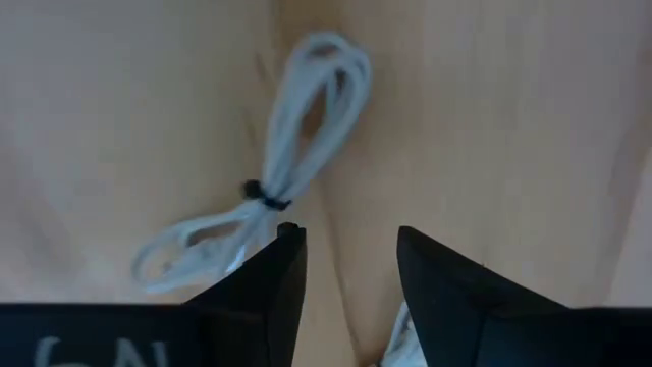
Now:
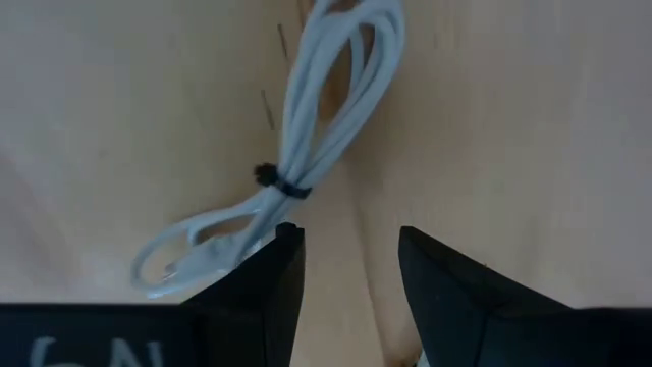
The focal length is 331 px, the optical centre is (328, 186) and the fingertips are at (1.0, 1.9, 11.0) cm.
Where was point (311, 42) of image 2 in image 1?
[292, 86]
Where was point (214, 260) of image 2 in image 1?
[205, 261]
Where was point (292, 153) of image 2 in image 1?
[275, 172]
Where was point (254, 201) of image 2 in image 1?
[240, 210]
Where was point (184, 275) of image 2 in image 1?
[179, 274]
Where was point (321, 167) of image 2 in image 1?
[300, 183]
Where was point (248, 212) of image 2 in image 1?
[235, 219]
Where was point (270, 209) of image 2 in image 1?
[255, 218]
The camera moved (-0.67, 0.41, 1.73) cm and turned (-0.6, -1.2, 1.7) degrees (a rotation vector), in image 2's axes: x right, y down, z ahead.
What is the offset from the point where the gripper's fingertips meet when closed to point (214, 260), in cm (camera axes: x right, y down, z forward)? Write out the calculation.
In image 1: (205, 261)
Lens distortion: small
Without the rotation = (205, 261) rotated by (0.6, 1.2, -1.7) degrees = (215, 260)
Disparity in x = 215 - 214 = 1 px, too small to triangulate
Depth ≈ 11.4 cm
Right of the camera = (x - centre x) × depth / focal length = (214 - 328) × 11.4 / 331 = -3.9 cm
Down from the camera = (y - centre y) × depth / focal length = (260 - 186) × 11.4 / 331 = 2.5 cm
From the fingertips = (right, down, depth) - fingertips = (-3.9, 2.5, 11.4) - (1.0, 1.9, 11.0) = (-4.9, 0.6, 0.4) cm
Would closing now pinch that exact spot? maybe
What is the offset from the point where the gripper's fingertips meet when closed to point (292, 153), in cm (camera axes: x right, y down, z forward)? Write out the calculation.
In image 1: (275, 172)
Lens distortion: small
Without the rotation = (275, 172) rotated by (0.6, 1.2, -1.7) degrees = (282, 170)
Disparity in y = 170 - 153 = 17 px
Pixels from centre = 170 - 186 = -16 px
Depth = (focal length × move down - pixels from centre × move ahead) / disparity = (331 × 0.41 - (-16) × 1.73) / 17 = (135.71 - (-27.68)) / 17 = 163.39 / 17 = 9.6 cm
Right of the camera = (x - centre x) × depth / focal length = (292 - 328) × 9.6 / 331 = -1.0 cm
Down from the camera = (y - centre y) × depth / focal length = (153 - 186) × 9.6 / 331 = -1.0 cm
From the fingertips = (right, down, depth) - fingertips = (-1.0, -1.0, 9.6) - (1.0, 1.9, 11.0) = (-2.0, -2.9, -1.4) cm
Would closing now pinch that exact spot? no
